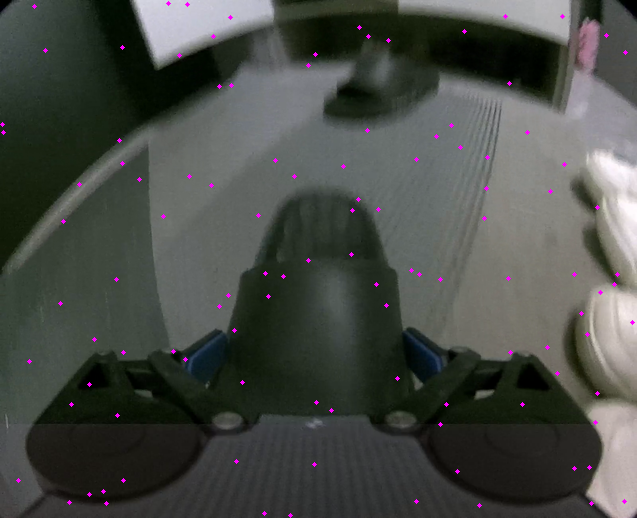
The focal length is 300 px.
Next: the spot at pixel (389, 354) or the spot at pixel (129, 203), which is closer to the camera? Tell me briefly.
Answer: The spot at pixel (389, 354) is nearer the lens.
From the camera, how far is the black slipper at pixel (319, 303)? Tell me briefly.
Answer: Its depth is about 4.4 inches.
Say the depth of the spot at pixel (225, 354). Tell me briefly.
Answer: The spot at pixel (225, 354) sits about 5.0 inches away.
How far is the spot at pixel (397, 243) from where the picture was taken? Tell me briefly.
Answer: Roughly 10.4 inches.
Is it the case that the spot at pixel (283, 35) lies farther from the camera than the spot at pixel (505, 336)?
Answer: yep
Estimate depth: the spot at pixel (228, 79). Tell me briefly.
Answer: It's roughly 28.3 inches from the lens.
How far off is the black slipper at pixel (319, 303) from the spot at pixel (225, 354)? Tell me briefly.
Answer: Best guess: 2.0 inches.
